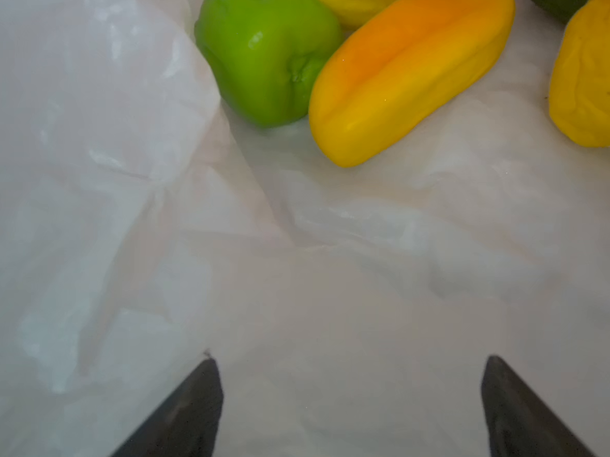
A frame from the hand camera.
Input: Sweeping the orange oblong fruit at (430,45) away from the green apple means moving it which way in the image, left or right?
Output: Right
Input: To switch this shot from landscape to portrait, suppose you rotate it a quarter turn to the left, counterclockwise. Would the orange oblong fruit at (430,45) then sit below or above the green apple?
Output: Above
